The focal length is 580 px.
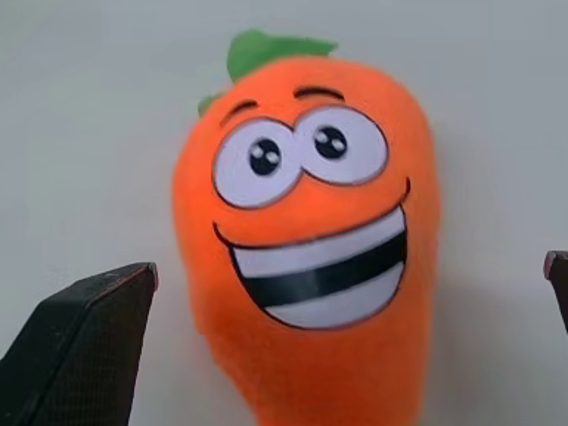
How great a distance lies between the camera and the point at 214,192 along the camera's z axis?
12.6 centimetres

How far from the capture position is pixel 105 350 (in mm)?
78

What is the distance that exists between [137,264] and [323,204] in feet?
0.132

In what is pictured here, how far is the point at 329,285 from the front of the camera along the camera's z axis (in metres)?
0.118

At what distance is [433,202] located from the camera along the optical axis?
0.133m

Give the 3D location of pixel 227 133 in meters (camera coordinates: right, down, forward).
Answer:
(-0.012, -0.018, 0.131)

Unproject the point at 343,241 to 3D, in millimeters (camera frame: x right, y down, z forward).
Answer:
(12, 6, 119)

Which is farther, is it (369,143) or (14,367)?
(369,143)

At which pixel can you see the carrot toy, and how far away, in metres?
(309, 258), 0.119 metres

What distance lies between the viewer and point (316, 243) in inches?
4.67

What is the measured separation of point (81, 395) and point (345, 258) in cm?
6.2

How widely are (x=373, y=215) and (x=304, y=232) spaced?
15 mm

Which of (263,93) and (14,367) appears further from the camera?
(263,93)

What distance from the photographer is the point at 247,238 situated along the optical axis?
0.121 m

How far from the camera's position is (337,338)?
0.391 feet

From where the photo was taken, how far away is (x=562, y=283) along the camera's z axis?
9.8 cm

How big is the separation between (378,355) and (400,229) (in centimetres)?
2.7
